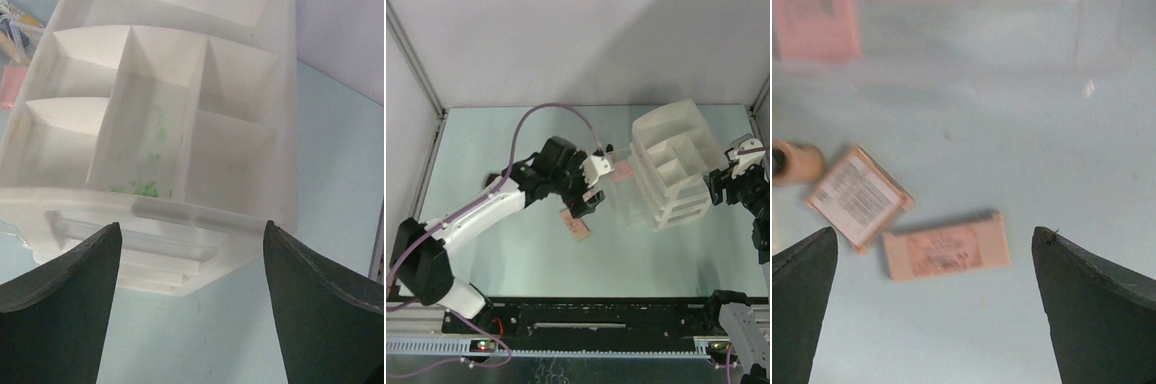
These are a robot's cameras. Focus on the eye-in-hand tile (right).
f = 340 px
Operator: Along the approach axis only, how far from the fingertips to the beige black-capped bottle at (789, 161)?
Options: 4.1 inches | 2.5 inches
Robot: 4.1 inches
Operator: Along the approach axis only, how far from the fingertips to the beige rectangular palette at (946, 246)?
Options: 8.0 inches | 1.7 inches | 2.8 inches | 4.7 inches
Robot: 2.8 inches
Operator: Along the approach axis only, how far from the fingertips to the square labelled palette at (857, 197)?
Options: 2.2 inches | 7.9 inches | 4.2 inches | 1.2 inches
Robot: 4.2 inches
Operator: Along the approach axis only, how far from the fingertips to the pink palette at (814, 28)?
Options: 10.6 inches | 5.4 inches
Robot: 5.4 inches
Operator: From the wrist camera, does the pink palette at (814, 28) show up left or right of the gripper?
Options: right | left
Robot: left
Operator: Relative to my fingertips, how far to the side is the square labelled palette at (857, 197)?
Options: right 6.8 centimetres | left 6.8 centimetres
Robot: left 6.8 centimetres
